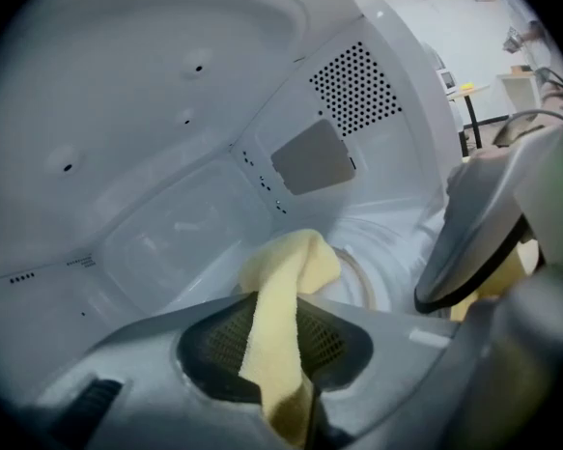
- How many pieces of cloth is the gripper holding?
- One
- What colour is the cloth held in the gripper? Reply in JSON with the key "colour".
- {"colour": "yellow"}
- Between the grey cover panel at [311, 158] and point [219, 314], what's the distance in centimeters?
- Around 17.0 centimetres.
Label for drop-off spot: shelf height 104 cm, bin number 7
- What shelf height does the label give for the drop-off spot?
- 104 cm
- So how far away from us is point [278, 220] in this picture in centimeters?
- Around 27.8 centimetres.
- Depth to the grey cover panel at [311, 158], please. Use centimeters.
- Around 15.9 centimetres.
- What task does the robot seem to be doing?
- Moving a cloth into or out of a dryer-like drum
